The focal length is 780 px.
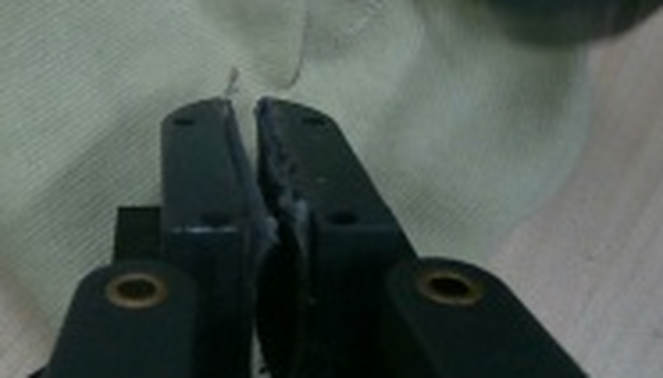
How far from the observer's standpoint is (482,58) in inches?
5.40

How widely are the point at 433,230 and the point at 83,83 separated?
57mm

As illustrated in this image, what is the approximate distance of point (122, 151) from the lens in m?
0.106

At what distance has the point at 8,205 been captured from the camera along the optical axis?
0.097 metres

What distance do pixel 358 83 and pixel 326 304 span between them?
0.064m

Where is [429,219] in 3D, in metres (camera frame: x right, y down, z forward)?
(0.014, 0.004, 0.123)

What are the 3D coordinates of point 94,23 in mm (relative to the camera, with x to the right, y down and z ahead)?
(-35, -24, 109)

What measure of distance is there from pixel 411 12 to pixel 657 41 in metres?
0.059

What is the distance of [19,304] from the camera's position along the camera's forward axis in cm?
9.9

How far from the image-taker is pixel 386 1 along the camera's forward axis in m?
0.132

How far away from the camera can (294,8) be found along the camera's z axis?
0.405ft

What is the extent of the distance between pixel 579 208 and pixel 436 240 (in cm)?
3.5

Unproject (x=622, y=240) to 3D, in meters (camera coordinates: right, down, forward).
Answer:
(0.049, 0.008, 0.147)

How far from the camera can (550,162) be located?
138mm

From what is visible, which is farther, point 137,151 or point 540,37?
point 137,151

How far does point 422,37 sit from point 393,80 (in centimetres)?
1.1

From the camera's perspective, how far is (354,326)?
0.221ft

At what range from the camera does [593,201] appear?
147mm
